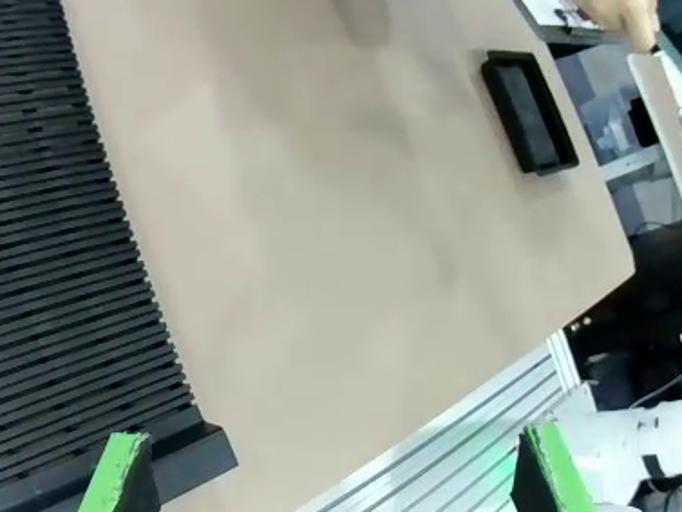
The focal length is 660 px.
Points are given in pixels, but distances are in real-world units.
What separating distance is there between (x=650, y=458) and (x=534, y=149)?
1.614 feet

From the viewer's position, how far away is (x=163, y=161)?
20.38 inches

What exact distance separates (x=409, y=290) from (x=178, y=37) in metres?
0.34

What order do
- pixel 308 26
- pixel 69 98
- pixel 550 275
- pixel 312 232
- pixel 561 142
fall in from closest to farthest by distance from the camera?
pixel 69 98
pixel 312 232
pixel 308 26
pixel 550 275
pixel 561 142

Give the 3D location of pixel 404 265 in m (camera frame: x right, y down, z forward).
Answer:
(0.065, 0.009, 0.668)

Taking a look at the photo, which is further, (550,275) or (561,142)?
(561,142)

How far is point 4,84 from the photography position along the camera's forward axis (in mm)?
421

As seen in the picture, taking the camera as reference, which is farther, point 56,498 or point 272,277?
point 272,277

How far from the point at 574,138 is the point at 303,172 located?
1.873ft

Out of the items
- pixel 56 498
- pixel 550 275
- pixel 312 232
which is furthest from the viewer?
pixel 550 275

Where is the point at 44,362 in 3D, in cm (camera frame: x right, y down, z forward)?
(-19.2, 6.9, 39.1)

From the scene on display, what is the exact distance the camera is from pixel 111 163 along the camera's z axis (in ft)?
1.60

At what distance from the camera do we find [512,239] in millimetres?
810

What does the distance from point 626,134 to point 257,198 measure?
2.00m

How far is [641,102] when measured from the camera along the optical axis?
2.14 meters

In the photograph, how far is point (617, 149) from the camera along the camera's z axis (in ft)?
7.24

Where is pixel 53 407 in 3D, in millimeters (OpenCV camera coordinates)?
(-184, 97, 385)

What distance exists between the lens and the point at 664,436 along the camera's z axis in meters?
0.86

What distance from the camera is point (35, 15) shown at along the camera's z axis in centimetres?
45.0

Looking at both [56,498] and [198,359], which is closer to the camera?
[56,498]

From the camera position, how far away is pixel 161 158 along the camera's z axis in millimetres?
519

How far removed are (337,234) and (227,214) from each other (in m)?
0.12

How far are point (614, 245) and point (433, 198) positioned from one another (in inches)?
17.36
